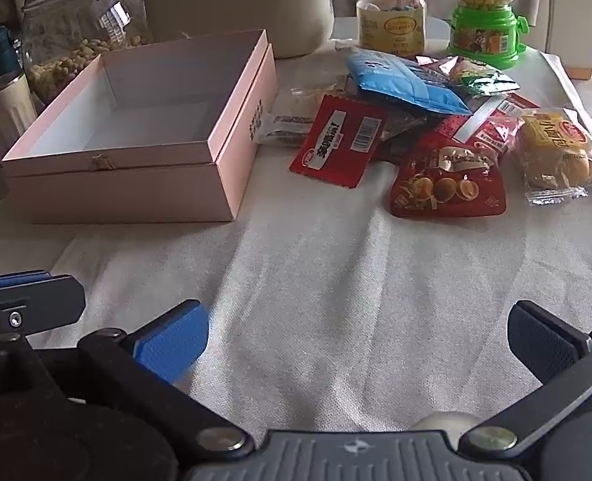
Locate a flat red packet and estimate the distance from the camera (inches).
338,141, 13.9 inches

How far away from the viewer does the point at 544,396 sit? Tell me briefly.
Estimated at 2.5 inches.

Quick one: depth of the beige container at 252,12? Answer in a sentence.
The camera is 18.9 inches from the beige container at 252,12.

